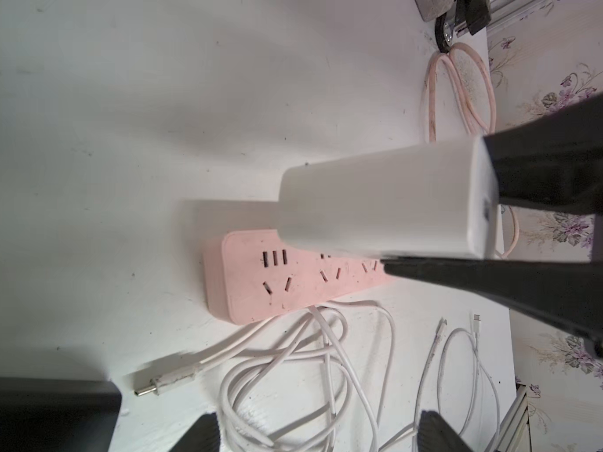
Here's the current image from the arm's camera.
distance from fingertips to the white charger plug at pixel (382, 205): 7 cm
the pink power strip at pixel (268, 277) left/right from fingers: 3 cm to the left
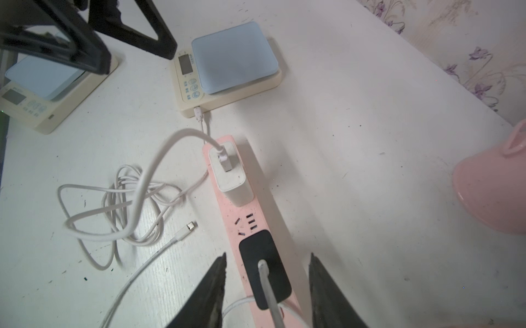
distance from fingertips to the electronic scale at pixel (233, 57): 30 cm
the white plug at pixel (198, 112) left/right from fingers: 10 cm to the left
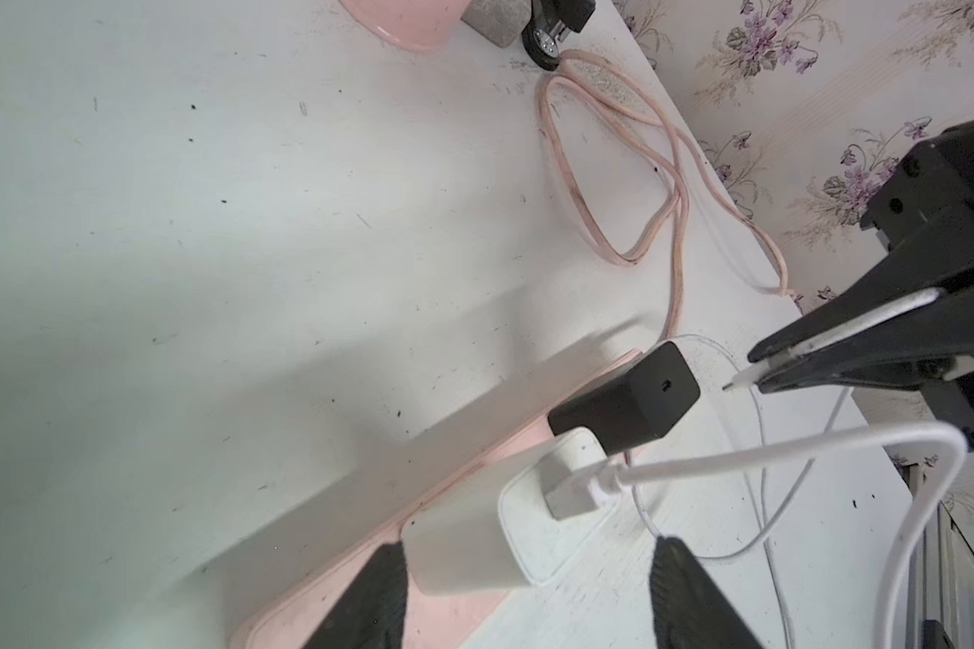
distance from fingertips to the black adapter: 11 cm
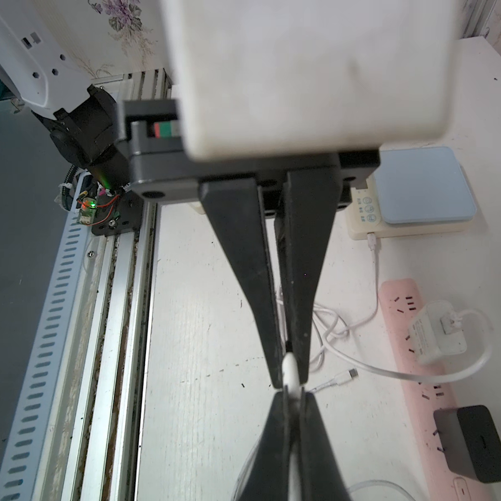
distance from fingertips to the white adapter at pixel (436, 334): 21 cm
